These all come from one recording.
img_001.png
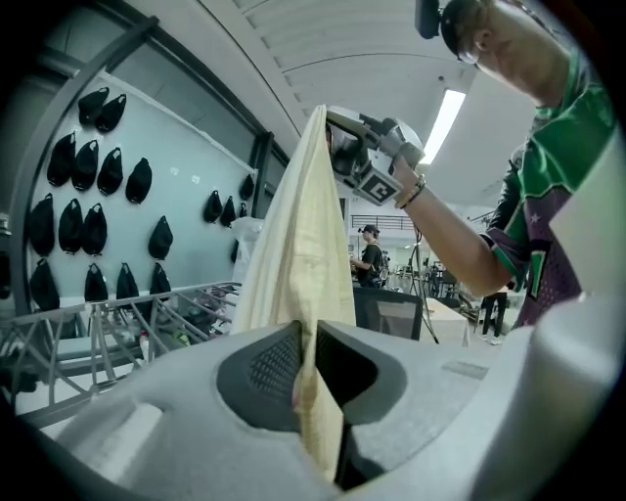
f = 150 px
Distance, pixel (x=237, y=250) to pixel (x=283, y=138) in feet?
about 5.1 ft
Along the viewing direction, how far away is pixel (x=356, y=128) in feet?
about 0.6 ft
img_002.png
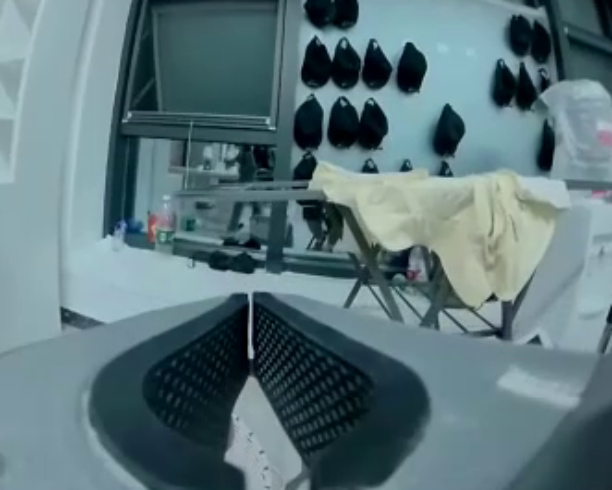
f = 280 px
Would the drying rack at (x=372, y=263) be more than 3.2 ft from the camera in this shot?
no
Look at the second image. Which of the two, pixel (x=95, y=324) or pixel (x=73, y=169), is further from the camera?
pixel (x=95, y=324)
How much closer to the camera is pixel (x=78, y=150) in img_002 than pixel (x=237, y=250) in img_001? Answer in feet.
1.4 ft
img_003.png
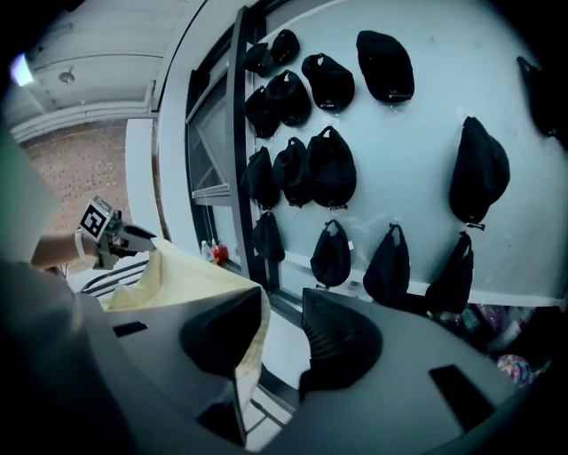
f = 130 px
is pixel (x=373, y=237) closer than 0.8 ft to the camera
no
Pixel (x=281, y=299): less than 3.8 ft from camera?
yes
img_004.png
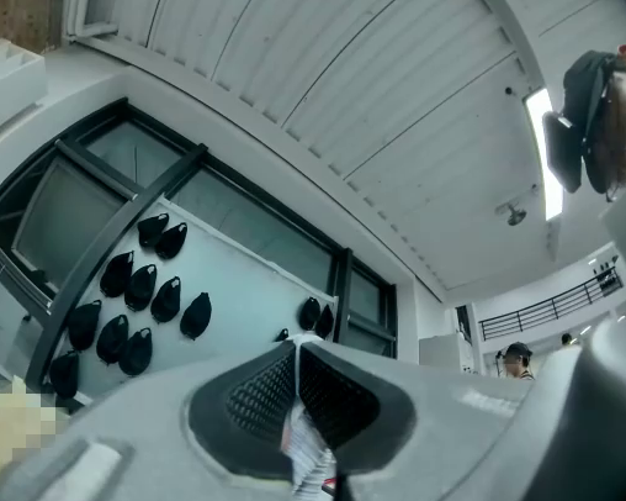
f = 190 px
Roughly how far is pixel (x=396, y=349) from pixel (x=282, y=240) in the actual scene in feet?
about 5.7 ft
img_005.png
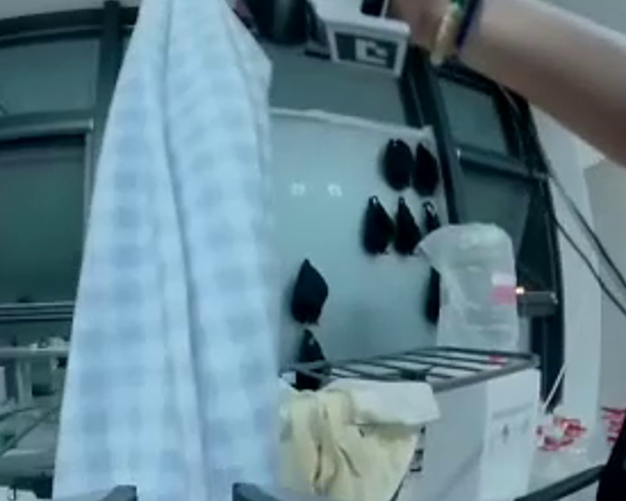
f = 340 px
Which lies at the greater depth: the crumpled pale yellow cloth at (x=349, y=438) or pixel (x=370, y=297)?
pixel (x=370, y=297)
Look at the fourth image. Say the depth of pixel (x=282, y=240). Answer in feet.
about 5.6 ft
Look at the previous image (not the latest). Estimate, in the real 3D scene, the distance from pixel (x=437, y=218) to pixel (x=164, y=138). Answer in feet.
about 9.2 ft
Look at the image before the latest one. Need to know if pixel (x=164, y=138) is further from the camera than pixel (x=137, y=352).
yes
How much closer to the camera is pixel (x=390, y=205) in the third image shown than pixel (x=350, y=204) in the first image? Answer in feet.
22.0 ft
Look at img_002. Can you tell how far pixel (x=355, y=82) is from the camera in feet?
about 4.2 ft
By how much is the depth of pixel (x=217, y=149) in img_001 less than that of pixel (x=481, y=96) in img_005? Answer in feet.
4.9 ft
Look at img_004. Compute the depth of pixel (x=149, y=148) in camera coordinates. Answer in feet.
about 3.7 ft
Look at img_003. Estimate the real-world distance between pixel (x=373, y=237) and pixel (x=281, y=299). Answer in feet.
about 2.2 ft
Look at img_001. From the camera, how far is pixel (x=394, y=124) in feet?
about 0.6 ft
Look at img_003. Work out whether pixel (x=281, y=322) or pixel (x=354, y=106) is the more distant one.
pixel (x=281, y=322)
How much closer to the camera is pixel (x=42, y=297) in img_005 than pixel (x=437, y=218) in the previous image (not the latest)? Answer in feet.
2.1 ft
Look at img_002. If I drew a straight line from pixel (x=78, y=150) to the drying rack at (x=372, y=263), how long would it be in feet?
about 4.3 ft
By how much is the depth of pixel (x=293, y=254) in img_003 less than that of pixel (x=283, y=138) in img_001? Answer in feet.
3.5 ft
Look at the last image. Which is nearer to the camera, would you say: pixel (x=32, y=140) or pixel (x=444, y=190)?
pixel (x=32, y=140)
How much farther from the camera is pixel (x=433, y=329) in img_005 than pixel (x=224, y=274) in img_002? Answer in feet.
1.5 ft
